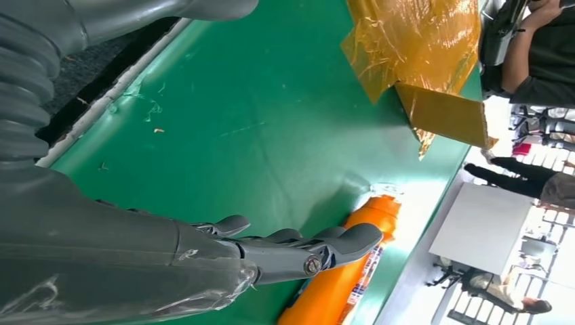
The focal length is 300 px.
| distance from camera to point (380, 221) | 447mm |
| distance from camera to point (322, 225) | 419mm |
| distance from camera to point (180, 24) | 208mm |
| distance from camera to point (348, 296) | 419mm |
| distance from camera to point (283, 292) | 421mm |
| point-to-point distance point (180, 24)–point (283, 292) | 356mm |
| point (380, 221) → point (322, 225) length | 93mm |
